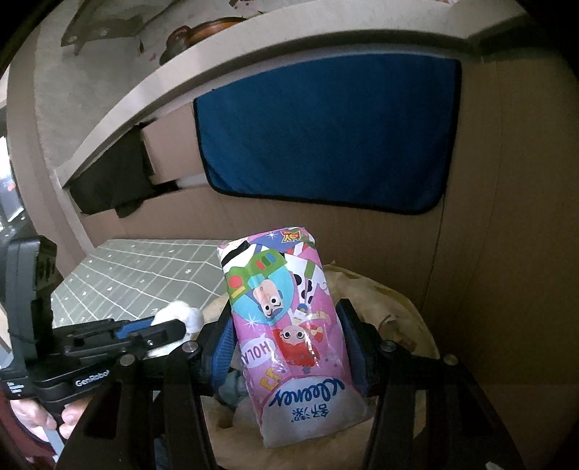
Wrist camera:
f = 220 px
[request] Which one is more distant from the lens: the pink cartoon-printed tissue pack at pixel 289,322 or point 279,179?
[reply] point 279,179
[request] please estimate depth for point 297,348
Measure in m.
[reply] about 0.089 m
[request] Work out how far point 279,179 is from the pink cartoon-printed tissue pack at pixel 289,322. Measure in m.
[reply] about 0.251 m
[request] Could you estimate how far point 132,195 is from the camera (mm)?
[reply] about 431 mm
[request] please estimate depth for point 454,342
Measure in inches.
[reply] about 10.4 in
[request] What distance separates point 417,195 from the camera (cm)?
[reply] about 25.4 cm
